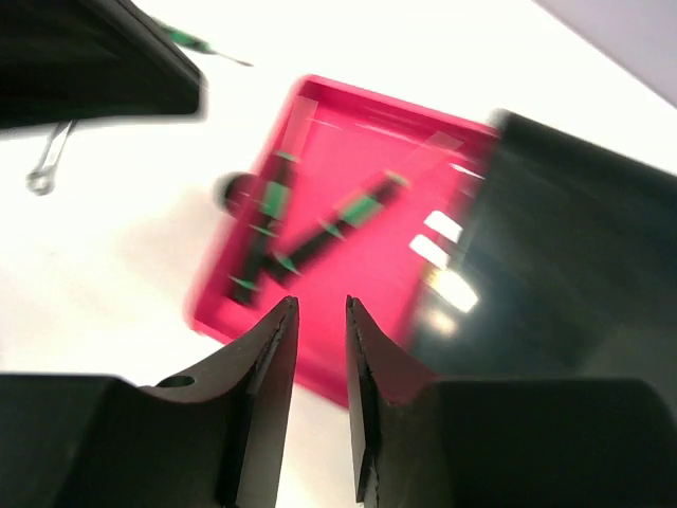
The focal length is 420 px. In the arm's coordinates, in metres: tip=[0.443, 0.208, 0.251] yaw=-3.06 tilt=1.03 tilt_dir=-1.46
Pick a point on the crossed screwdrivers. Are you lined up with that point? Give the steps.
Crossed screwdrivers: pixel (318, 238)
Going straight down, the gripper lands at: (338, 311)
Error right in the image ≈ -0.011 m
Error up in the image ≈ 0.045 m
Image right, in the arm's axes = (cos(yaw), sin(yaw)) = (cos(-3.06), sin(-3.06)) = (-0.997, -0.082)
Image up, in the arm's axes = (-sin(yaw), cos(yaw)) = (0.082, -0.997)
Move = error right * image right + error up * image up = -0.011 * (-0.997, -0.082) + 0.045 * (0.082, -0.997) = (0.015, -0.044) m
Target = tip + move = (0.443, 0.208) + (0.015, -0.044) = (0.458, 0.164) m
Length of the move = sqrt(0.015^2 + (-0.044)^2) = 0.046 m
Lined up (within 0.02 m)? 0.046 >= 0.02, so no
